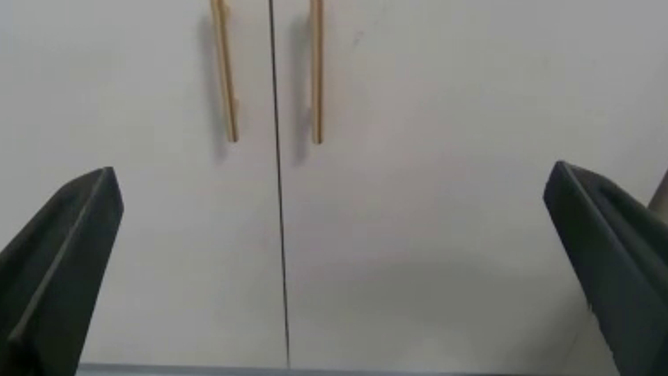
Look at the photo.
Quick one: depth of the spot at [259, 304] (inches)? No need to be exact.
approximately 29 inches

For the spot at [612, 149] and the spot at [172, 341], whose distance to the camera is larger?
the spot at [172, 341]

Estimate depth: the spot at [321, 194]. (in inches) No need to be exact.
approximately 25 inches

